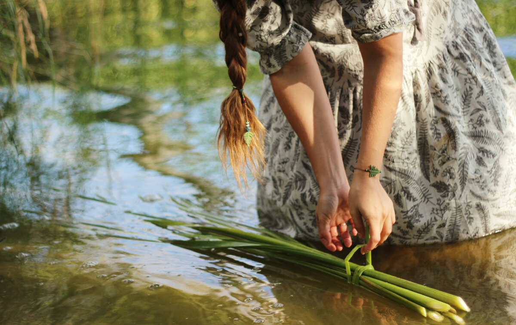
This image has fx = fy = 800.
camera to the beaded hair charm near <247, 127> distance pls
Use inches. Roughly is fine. 68 in
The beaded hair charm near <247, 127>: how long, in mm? 125 mm
